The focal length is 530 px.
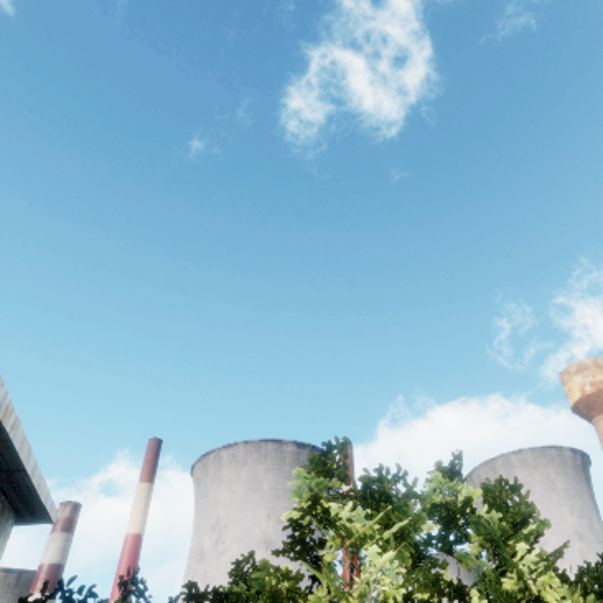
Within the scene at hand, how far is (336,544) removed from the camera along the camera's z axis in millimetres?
11450

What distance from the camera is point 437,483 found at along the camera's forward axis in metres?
16.4

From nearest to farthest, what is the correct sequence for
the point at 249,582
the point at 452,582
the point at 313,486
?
the point at 313,486 → the point at 452,582 → the point at 249,582

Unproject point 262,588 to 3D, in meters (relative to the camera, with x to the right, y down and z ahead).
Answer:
(-0.64, 6.18, 12.31)

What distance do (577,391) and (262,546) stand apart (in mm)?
48527

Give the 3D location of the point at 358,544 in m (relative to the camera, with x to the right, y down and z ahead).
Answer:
(1.38, 5.18, 11.75)

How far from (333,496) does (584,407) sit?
65.2 metres

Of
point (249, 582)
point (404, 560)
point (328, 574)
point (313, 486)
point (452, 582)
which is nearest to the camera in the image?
point (328, 574)

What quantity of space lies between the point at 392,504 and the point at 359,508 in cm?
84

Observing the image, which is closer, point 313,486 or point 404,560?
point 404,560

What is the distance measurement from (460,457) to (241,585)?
1165cm

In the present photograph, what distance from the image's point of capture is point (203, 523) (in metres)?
85.4

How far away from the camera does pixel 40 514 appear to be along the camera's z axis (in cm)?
1500

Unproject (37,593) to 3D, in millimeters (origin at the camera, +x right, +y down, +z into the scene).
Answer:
(-33847, 38732, 81640)

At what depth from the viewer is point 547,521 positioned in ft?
49.8

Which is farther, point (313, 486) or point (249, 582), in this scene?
point (249, 582)

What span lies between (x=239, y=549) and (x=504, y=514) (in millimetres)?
70900

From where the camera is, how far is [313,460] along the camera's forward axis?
45.0 ft

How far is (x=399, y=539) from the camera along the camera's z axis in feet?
39.9

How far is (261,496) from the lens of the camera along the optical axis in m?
83.3

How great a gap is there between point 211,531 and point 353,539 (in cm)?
7816

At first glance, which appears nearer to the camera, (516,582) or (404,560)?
(404,560)

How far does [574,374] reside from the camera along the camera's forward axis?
6782 centimetres
